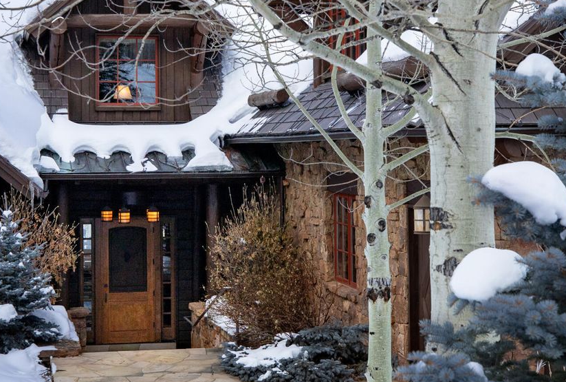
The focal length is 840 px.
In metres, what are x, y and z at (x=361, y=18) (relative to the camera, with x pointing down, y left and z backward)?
(-0.69, -0.31, -3.37)

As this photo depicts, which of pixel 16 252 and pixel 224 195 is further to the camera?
pixel 224 195

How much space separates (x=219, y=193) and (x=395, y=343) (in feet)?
16.1

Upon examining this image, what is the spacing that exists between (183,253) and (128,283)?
103 cm

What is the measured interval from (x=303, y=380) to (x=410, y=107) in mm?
3694

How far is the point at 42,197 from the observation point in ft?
38.9

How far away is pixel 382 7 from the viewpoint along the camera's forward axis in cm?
421

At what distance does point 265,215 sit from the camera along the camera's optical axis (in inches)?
447

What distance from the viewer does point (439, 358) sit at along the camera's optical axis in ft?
8.91

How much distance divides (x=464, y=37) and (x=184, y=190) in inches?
430

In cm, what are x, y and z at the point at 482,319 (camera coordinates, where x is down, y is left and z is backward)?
(41, -64, -278)

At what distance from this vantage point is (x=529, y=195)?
292 centimetres

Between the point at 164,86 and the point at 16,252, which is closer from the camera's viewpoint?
the point at 16,252

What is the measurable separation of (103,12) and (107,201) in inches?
120

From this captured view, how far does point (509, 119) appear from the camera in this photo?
8.34 metres

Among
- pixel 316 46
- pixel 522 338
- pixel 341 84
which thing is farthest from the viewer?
pixel 341 84

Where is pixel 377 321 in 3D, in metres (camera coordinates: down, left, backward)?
(0.91, -0.66, -6.04)

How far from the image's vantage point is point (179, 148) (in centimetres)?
1272

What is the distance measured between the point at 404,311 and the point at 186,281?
5369 mm

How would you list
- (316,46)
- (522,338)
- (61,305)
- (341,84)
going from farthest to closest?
(61,305) → (341,84) → (316,46) → (522,338)

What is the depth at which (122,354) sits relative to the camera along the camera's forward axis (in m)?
11.4

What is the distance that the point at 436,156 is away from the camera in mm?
3392
